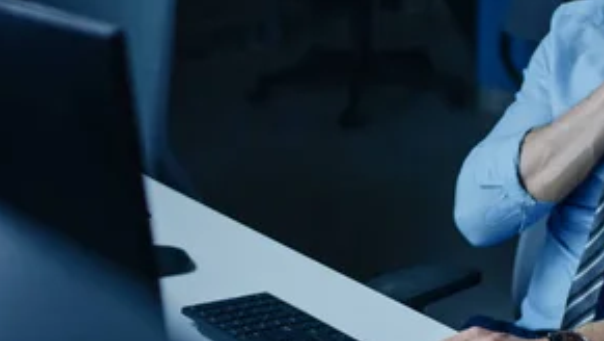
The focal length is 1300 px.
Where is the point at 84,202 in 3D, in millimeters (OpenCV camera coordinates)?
(-173, 25, 1052)

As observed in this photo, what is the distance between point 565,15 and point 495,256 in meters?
1.63

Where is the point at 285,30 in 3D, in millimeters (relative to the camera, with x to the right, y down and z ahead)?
(-67, -569, 5271)

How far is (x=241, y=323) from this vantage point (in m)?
1.34

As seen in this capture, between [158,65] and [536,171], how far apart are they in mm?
697

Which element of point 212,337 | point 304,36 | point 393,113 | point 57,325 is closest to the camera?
point 57,325

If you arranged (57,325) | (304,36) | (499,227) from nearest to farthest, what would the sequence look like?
(57,325)
(499,227)
(304,36)

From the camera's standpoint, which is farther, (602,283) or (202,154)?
(202,154)

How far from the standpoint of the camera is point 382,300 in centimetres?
144

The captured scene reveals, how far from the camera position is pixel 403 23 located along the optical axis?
5.35 metres

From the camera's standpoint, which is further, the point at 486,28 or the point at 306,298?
the point at 486,28

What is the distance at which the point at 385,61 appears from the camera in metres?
4.46

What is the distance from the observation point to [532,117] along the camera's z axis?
5.49 ft

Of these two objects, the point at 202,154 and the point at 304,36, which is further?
the point at 304,36

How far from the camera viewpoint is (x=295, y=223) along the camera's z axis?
346 centimetres

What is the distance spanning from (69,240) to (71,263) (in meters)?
0.02

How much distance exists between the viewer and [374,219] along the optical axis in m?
3.49

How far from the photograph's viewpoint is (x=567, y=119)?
155 cm

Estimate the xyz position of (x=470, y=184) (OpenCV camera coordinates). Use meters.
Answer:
(0.22, 0.02, 1.68)

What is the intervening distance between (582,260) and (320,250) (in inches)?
69.6

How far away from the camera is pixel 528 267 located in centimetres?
167

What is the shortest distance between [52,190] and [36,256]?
0.07 metres

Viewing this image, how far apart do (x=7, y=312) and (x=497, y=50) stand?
113 inches
